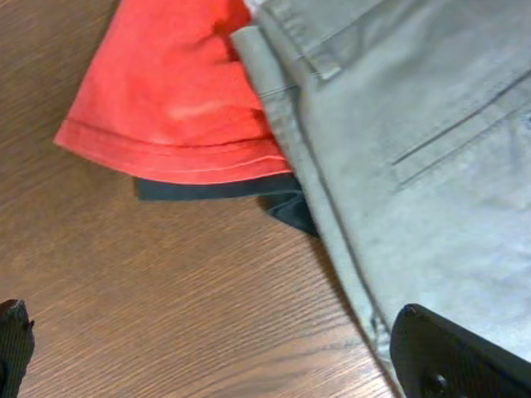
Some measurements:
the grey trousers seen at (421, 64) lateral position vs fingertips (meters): 0.101 to the right
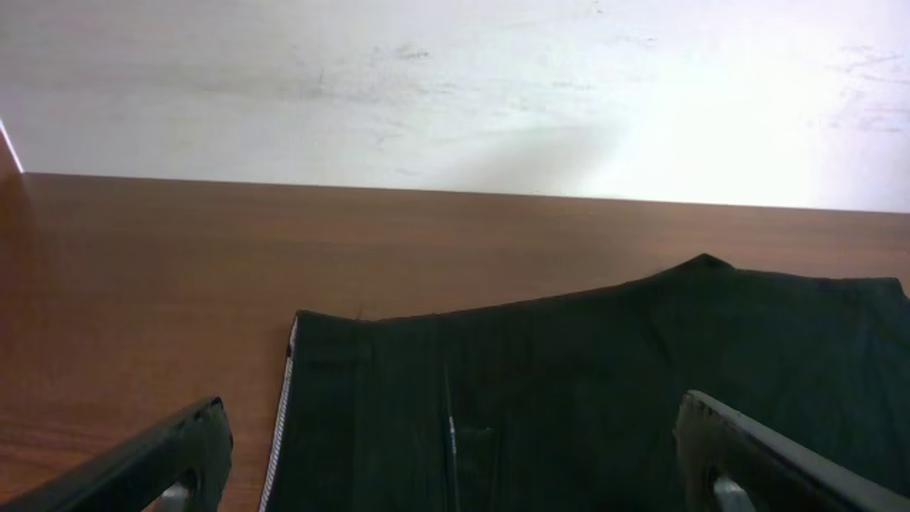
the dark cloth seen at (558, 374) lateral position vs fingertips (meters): 0.075 to the right
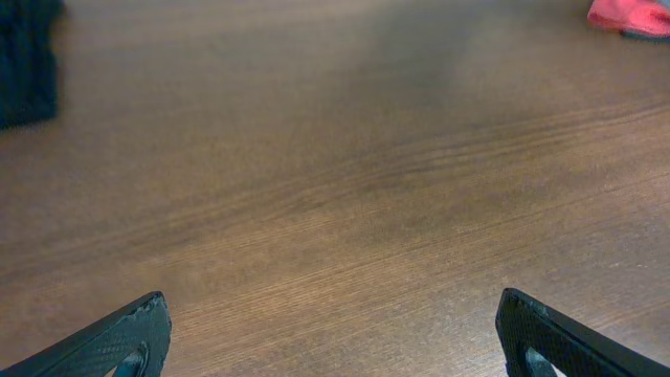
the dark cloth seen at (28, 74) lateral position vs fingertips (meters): 0.313 to the left
